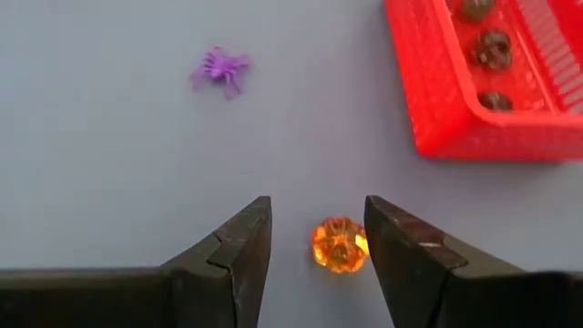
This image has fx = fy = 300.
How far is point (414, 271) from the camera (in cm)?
7.2
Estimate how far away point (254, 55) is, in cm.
17.1
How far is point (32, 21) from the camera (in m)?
0.166
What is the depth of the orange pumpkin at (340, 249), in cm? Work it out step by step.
Real span: about 2.2 cm
Endpoints: (340, 217), (340, 272)
Apparent span = 272 - 217 = 55 px
Distance = focal length * real span / apparent span = 300 * 2.2 / 55 = 12.0 cm
